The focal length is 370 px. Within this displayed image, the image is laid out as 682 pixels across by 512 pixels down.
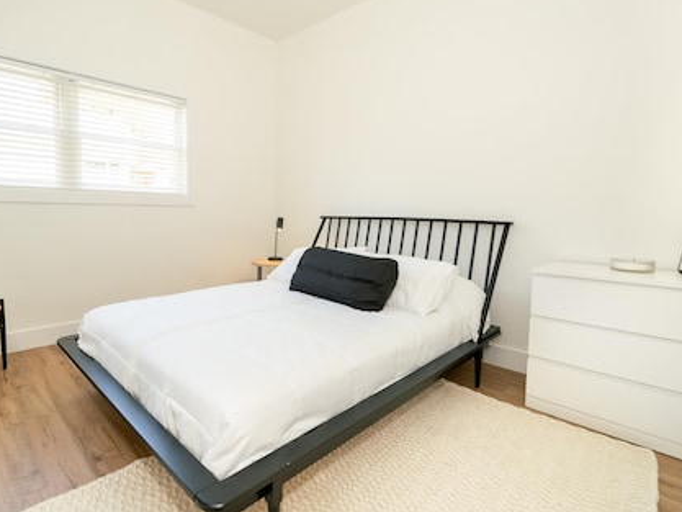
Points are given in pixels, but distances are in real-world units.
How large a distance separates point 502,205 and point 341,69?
194 centimetres

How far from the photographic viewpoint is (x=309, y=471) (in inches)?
62.4

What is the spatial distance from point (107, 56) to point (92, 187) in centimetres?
106

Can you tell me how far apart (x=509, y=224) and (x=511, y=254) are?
227 millimetres

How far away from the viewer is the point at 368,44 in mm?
3237

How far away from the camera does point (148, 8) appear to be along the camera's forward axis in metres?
2.82

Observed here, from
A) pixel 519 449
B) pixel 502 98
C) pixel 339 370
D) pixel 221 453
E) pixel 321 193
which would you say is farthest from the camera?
pixel 321 193

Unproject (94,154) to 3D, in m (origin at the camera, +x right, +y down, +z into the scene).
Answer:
(-2.05, -0.84, 2.72)

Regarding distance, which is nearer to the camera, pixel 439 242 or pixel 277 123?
pixel 439 242

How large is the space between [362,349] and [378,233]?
5.82 ft

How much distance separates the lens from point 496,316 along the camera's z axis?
2.87 m

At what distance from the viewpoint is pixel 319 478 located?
1.55 metres

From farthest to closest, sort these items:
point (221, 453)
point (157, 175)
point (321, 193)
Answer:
1. point (321, 193)
2. point (157, 175)
3. point (221, 453)

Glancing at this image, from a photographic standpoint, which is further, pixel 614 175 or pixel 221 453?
pixel 614 175

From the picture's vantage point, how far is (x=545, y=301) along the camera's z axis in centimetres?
214

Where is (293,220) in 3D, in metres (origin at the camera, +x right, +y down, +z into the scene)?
(-0.57, -0.41, 4.03)

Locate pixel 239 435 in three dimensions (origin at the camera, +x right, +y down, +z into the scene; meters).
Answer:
(-0.32, 0.54, 1.11)

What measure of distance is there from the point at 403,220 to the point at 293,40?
7.76ft

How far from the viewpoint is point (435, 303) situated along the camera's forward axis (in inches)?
89.6

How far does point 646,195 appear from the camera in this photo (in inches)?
90.2

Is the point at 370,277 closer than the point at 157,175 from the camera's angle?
Yes

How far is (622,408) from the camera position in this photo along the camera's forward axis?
2006 millimetres

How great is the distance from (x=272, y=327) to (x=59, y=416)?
124 cm
